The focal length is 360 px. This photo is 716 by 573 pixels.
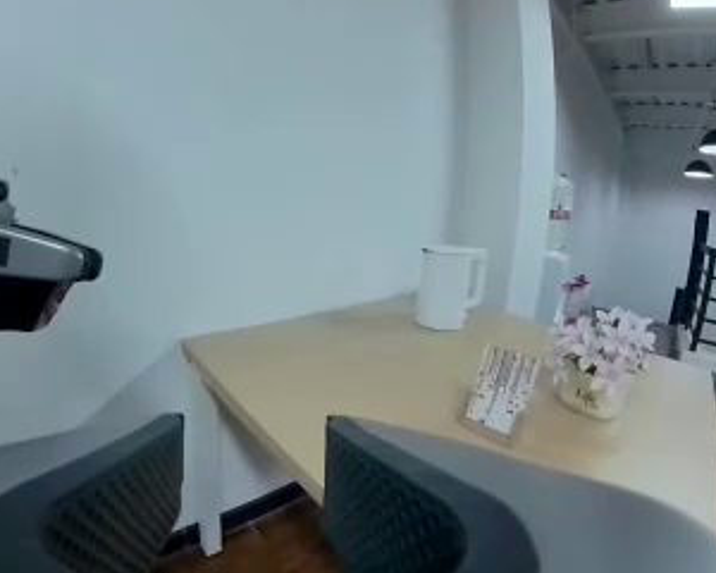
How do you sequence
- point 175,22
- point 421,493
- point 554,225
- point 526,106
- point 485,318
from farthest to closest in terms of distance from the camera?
1. point 554,225
2. point 526,106
3. point 485,318
4. point 175,22
5. point 421,493

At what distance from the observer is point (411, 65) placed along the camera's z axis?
48.31 inches

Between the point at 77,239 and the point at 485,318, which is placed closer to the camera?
the point at 77,239

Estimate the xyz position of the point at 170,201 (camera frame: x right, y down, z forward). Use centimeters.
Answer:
(-40.8, -18.6, 70.5)

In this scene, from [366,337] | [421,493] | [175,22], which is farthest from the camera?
[366,337]

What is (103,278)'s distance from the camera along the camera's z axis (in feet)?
2.075

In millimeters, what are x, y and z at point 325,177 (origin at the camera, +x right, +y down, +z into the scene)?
(-86, -317, 1029)

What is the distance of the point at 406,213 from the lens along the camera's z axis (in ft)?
4.448

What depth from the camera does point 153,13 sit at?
56.5 centimetres

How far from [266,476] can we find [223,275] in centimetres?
70.9

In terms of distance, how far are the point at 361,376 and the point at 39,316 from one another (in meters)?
0.611

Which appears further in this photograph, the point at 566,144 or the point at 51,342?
the point at 566,144

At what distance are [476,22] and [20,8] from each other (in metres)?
1.758

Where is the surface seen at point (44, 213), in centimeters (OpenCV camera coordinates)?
(-59.7, -13.2, 51.2)

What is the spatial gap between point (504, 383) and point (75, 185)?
0.866 metres

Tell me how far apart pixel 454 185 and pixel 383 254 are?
551 millimetres

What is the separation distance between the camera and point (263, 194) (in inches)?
34.80

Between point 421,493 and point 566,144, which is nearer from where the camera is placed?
point 421,493

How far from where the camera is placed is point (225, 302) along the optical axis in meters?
0.870

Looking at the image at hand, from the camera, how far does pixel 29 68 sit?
41.8 cm

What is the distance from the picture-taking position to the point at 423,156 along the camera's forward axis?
53.93 inches

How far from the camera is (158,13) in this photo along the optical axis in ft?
1.879

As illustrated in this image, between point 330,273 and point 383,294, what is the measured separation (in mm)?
290
